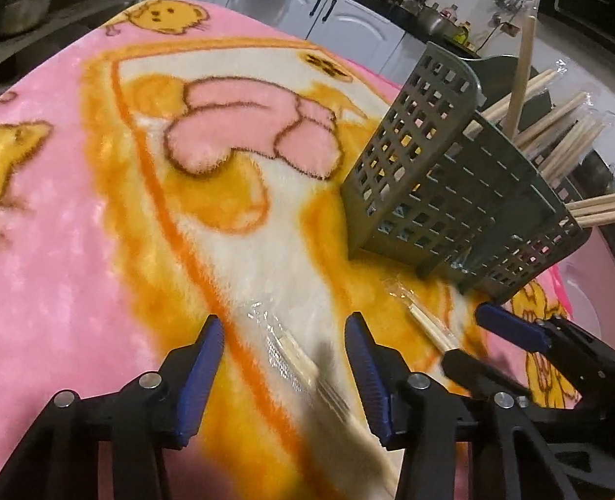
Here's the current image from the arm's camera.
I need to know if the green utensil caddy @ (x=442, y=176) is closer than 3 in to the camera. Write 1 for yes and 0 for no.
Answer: 0
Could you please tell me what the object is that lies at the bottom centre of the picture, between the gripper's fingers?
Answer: It looks like a pair of light wooden chopsticks in a clear plastic wrapper.
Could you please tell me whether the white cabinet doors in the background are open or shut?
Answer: The white cabinet doors in the background appear to be shut.
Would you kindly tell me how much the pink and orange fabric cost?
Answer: I'm sorry, but the photo doesn't show what the fabric cost, so I can't tell.
